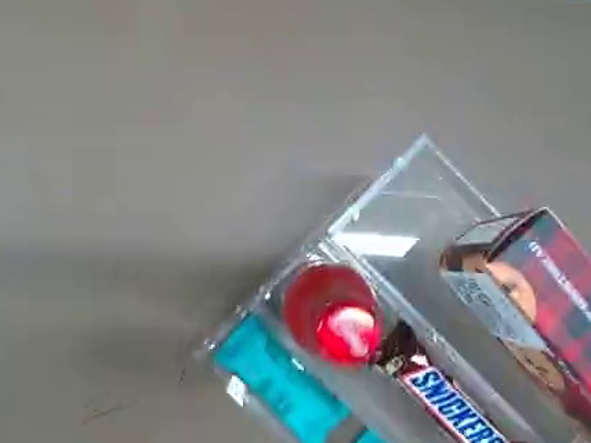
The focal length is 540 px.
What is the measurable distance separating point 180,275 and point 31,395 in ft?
0.560

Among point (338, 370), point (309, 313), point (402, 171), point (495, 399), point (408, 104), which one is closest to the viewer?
point (309, 313)

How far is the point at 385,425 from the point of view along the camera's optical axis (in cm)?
45.6

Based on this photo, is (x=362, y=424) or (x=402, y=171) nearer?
(x=402, y=171)

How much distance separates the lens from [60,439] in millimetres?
461

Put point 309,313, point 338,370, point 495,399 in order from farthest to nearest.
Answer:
point 338,370, point 495,399, point 309,313

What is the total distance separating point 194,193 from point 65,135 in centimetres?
12.3

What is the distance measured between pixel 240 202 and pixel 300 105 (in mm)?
101

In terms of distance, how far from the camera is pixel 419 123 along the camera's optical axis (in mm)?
488

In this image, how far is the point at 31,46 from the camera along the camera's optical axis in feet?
1.563

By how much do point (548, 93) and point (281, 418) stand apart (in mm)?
377

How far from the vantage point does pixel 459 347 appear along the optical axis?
15.25 inches

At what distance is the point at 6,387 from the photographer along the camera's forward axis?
1.512 ft

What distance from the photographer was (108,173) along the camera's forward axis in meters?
0.474

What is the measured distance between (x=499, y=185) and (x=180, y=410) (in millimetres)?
352

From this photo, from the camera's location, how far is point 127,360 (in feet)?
1.530

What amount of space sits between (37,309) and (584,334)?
42.5 centimetres

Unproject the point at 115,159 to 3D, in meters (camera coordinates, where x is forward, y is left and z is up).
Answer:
(0.474, 0.158, 0.054)

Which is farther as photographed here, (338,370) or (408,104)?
(408,104)

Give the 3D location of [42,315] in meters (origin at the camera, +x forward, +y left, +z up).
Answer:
(0.465, 0.224, -0.083)

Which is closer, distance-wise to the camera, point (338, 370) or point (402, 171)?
point (402, 171)

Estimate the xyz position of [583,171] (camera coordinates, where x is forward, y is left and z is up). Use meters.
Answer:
(0.493, -0.264, 0.045)

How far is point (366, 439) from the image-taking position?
17.56 inches
